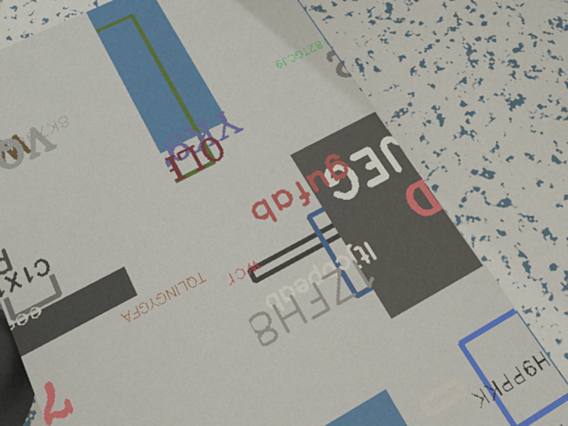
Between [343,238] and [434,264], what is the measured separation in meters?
0.032

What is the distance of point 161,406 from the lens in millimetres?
172

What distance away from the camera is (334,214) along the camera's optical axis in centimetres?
19.2

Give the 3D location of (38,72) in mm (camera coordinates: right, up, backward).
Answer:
(-96, 55, -215)

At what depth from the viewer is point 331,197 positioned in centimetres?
19.5

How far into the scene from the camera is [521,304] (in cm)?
19.5

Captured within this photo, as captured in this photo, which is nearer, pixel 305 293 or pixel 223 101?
pixel 305 293

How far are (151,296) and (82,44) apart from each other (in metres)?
0.108

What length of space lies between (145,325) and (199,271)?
0.025m

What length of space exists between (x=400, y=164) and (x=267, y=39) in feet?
0.241

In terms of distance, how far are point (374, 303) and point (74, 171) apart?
117 mm

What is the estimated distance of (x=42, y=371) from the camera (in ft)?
0.579

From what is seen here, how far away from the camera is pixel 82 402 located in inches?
6.81

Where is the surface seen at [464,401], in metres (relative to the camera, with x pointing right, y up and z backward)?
(0.056, -0.058, -0.170)

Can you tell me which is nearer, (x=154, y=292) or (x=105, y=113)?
(x=154, y=292)

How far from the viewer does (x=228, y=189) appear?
7.74 inches

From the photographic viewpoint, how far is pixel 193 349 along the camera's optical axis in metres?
0.178

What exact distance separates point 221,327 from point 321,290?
3.5cm

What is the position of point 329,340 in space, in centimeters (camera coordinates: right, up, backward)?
(1.5, -4.1, -17.8)

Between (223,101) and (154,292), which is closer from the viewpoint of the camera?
(154,292)

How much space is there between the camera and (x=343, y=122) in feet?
0.671
